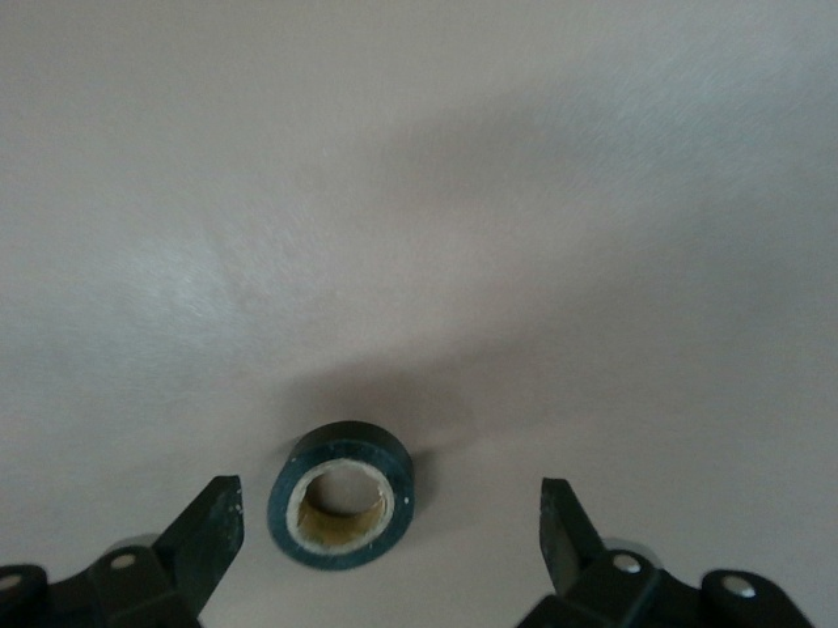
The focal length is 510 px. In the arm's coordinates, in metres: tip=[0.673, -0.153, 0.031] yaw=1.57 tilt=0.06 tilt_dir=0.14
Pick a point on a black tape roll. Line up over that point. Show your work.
Black tape roll: at (343, 495)
Going straight down, the gripper lands at: (393, 491)
Gap right in the picture ≈ -0.020 m
Gap up in the picture ≈ -0.009 m
Picture right, in the arm's axes = (cos(yaw), sin(yaw)) = (cos(1.57), sin(1.57)) = (0.001, 1.000)
Picture up, in the arm's axes = (-sin(yaw), cos(yaw)) = (-1.000, 0.001)
Move = gap right × picture right + gap up × picture up = -0.020 × (0.001, 1.000) + (-0.009) × (-1.000, 0.001) = (0.009, -0.020) m
New position = tip + move = (0.673, -0.153) + (0.009, -0.020) = (0.682, -0.173) m
Length of the move = √(0.009² + (-0.020)²) = 0.022 m
Lined up already (within 0.02 m)? 0.022 ≥ 0.02, so no
